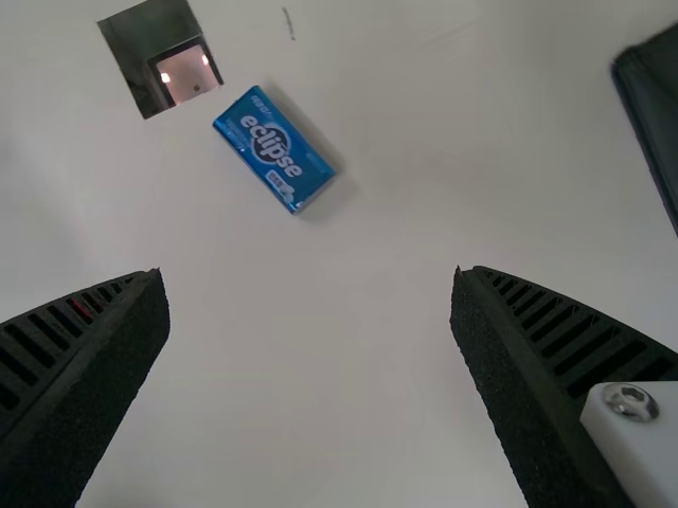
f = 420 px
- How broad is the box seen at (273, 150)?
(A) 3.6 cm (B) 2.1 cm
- (A)
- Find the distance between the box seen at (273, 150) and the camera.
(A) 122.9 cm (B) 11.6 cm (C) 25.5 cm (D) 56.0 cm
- (C)
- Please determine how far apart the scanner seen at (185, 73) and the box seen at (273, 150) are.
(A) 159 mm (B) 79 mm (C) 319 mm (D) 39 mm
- (B)
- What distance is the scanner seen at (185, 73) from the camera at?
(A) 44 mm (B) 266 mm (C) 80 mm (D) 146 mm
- (B)
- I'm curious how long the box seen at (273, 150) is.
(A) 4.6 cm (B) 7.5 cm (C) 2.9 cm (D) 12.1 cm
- (B)
